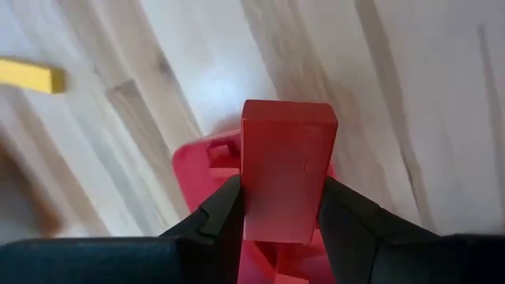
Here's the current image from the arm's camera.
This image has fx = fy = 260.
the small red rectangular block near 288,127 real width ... 2.8 cm.
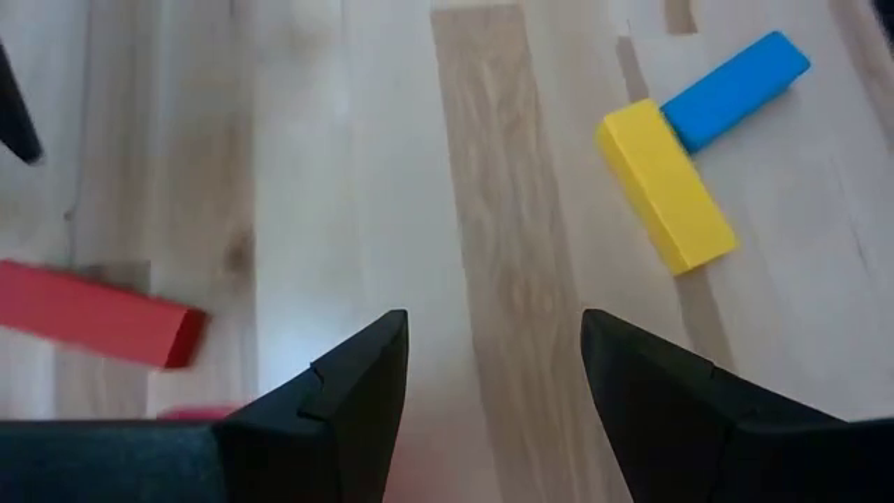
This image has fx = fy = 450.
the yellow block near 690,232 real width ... 2.9 cm.
